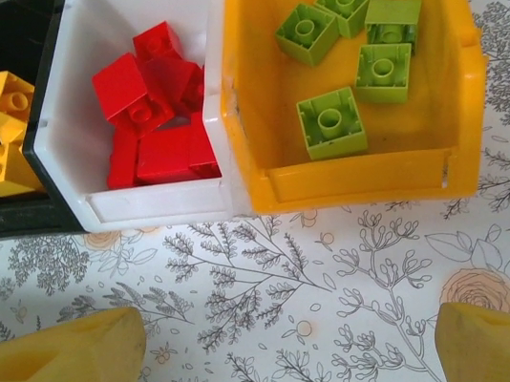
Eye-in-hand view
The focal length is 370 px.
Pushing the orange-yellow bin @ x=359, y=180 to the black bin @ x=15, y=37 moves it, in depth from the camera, farther
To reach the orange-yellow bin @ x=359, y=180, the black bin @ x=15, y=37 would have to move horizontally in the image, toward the right.
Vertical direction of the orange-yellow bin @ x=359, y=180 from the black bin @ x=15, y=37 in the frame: down
